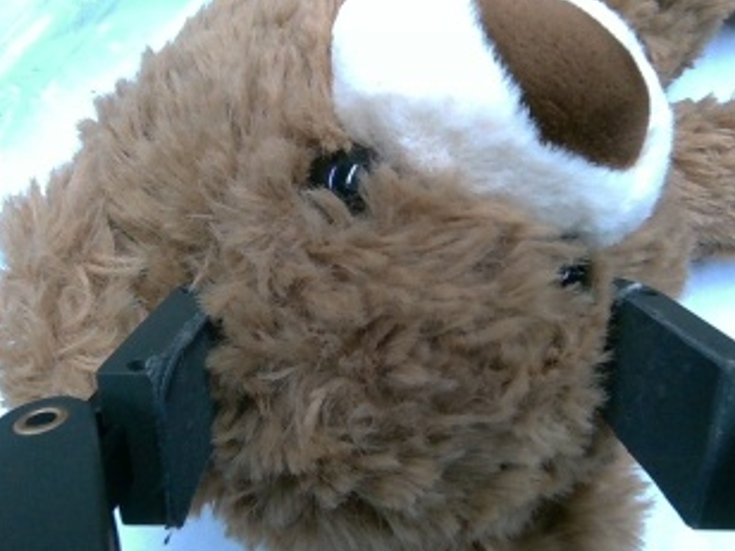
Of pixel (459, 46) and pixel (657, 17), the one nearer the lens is pixel (459, 46).
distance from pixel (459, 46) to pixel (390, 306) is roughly 3.8 centimeters
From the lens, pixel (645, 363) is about 7.7 centimeters away.
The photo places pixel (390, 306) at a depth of 7.4 centimeters.
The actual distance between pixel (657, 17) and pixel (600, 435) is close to 12.3 centimeters.
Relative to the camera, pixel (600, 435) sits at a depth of 8.7 centimeters.
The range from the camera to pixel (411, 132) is 7.4 centimeters.
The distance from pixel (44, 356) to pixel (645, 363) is 10.0 centimeters.
